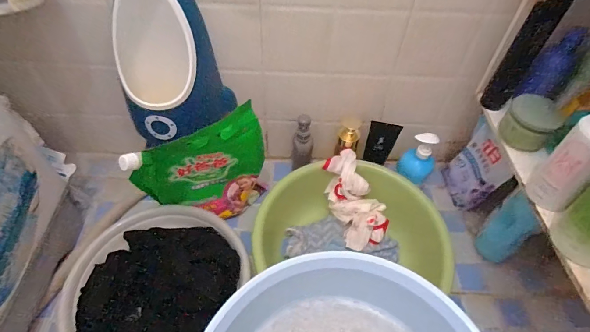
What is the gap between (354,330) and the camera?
529 millimetres

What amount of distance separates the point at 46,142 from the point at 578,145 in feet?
3.69

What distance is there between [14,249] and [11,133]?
212mm

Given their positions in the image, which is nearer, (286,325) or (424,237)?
(286,325)

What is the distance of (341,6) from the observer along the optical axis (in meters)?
0.68

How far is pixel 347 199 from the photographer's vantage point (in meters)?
0.84

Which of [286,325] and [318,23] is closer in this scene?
[286,325]

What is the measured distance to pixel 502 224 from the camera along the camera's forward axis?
32.16 inches

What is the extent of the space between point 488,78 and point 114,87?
0.88 metres

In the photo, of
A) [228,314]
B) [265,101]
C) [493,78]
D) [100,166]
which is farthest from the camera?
[100,166]

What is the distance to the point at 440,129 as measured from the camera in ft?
3.01

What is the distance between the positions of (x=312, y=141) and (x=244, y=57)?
0.27 m

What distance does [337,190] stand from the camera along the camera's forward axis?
84.4cm

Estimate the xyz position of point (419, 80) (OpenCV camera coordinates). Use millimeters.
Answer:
(297, -204, 811)

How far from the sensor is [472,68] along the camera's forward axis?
0.78 meters

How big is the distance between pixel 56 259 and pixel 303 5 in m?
0.78

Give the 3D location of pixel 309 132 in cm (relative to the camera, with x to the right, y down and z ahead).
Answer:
(3.6, -8.6, 85.7)

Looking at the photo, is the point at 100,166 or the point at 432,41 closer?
the point at 432,41

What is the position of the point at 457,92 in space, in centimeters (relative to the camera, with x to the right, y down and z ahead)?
(39.8, -18.0, 83.4)

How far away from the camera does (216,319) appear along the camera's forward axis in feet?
1.47

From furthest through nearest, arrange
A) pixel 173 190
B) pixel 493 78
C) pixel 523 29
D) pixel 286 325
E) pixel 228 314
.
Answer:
pixel 173 190 → pixel 493 78 → pixel 523 29 → pixel 286 325 → pixel 228 314

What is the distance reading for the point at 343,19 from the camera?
696mm

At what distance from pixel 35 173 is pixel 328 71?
2.115 ft
